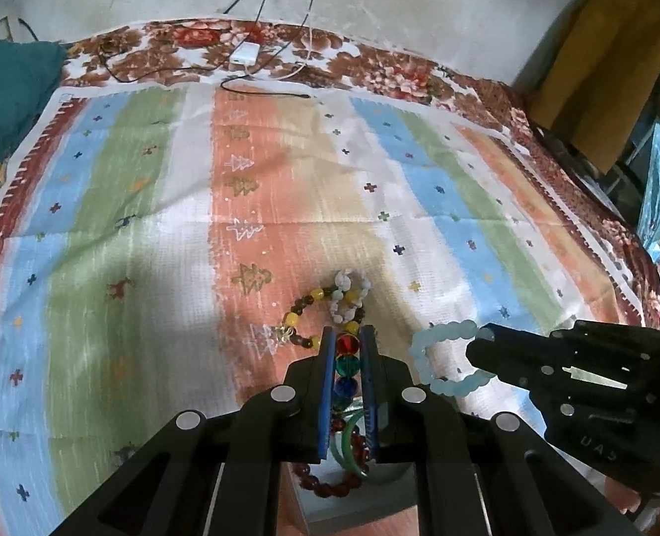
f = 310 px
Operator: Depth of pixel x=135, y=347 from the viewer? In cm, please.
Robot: 22.7 centimetres
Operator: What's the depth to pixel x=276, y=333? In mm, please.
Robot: 281 millimetres
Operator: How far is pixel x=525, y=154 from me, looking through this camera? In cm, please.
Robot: 87.2 centimetres
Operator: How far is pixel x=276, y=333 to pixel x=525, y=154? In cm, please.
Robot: 105.6 centimetres
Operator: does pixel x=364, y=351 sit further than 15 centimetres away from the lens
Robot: No
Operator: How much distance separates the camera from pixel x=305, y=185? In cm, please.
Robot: 41.5 centimetres
